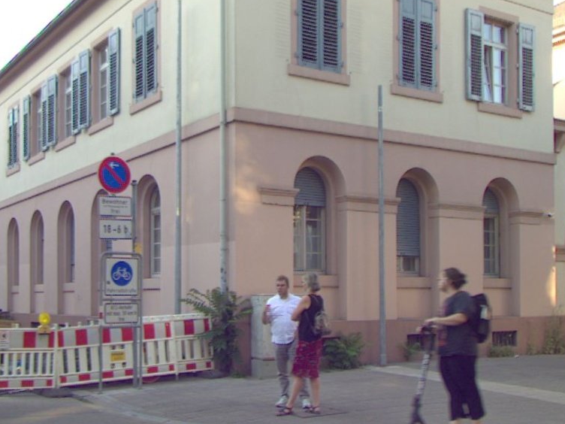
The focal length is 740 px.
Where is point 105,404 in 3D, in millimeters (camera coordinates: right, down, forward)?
(-2388, 2485, 9614)

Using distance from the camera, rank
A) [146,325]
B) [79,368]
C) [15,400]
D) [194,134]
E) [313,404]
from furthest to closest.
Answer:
[194,134]
[146,325]
[79,368]
[15,400]
[313,404]

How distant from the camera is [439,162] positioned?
655 inches

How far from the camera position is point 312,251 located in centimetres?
1518

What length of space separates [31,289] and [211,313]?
36.6 feet

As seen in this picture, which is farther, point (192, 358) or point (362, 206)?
point (362, 206)

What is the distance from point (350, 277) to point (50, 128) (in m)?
10.4

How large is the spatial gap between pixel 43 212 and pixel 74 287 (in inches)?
126

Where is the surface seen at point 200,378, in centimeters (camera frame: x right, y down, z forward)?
(-135, 261, 1186)

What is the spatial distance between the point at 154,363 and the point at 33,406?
10.7 feet

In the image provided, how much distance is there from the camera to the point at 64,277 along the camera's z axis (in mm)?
20038

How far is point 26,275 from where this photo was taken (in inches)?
879

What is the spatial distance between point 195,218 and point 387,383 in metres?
4.90

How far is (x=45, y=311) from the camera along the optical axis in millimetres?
20499

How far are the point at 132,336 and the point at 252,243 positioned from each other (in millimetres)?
2841

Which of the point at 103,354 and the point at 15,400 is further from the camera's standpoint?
the point at 103,354

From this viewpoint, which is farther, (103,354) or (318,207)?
(318,207)

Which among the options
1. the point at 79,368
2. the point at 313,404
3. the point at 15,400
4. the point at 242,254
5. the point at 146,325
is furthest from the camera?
the point at 242,254

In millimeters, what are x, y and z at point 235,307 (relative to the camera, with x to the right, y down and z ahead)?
(-855, 1632, 13164)

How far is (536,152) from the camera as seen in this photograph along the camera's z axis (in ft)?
61.2

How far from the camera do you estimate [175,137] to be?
14.6 m

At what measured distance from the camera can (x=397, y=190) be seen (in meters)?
16.6

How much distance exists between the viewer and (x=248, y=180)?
44.4 ft
